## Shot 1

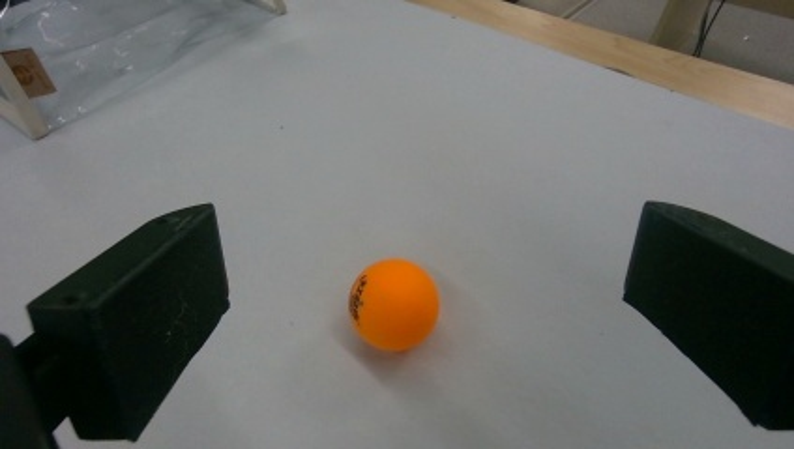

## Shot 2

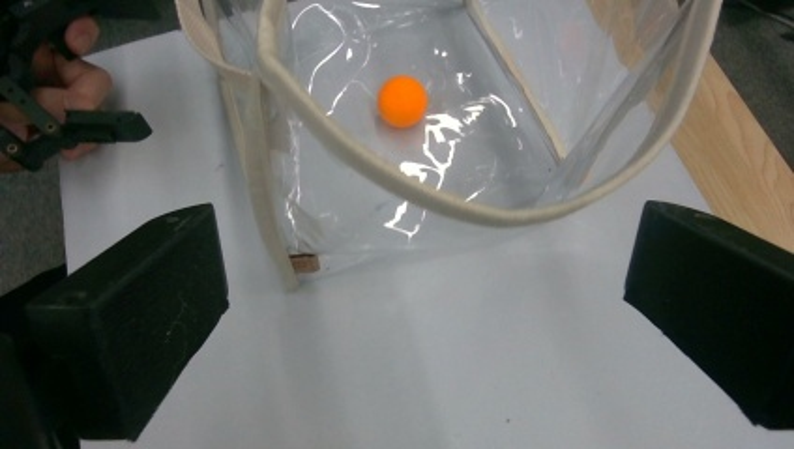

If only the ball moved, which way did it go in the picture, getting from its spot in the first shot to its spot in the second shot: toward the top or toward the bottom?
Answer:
toward the top
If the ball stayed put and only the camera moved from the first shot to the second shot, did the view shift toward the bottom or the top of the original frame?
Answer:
the bottom
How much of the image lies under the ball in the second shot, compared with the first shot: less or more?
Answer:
more
